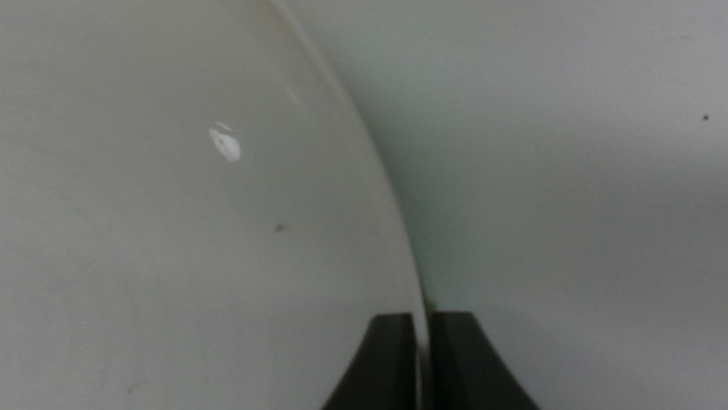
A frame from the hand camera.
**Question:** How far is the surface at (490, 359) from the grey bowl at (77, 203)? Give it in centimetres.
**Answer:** That's roughly 9 centimetres.

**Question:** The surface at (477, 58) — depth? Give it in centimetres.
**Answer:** That's 14 centimetres.

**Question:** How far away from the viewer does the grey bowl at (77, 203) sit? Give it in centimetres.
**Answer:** About 14 centimetres from the camera.

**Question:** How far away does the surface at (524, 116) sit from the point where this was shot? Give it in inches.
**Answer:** The camera is 5 inches from the surface at (524, 116).

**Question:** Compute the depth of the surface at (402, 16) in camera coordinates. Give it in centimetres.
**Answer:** The camera is 14 centimetres from the surface at (402, 16).

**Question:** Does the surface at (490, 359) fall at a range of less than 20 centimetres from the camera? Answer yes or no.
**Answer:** Yes

